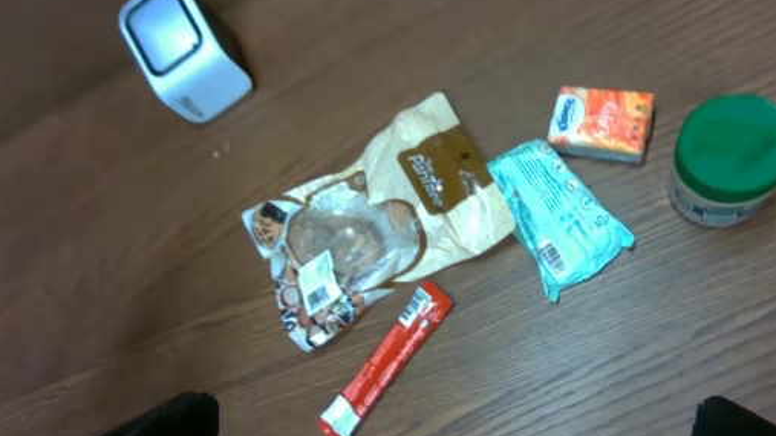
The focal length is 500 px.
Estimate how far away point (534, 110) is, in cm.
44.3
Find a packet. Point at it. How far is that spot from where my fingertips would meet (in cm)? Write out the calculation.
Where the fingertips would meet: at (457, 420), depth ≈ 9.5 cm
Packet: at (573, 234), depth ≈ 38.2 cm
Ahead = object depth - fingertip depth = 38.2 - 9.5 = 28.7 cm
Right of the fingertips ≈ 8.8 cm
Down from the fingertips ≈ -3.7 cm
Total distance = √(ahead² + right² + down²) = √(28.7² + 8.8² + (-3.7)²) = 30.2 cm
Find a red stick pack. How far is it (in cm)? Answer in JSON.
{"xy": [429, 303], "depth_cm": 41.9}
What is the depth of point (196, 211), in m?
0.546
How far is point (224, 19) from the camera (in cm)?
61.2
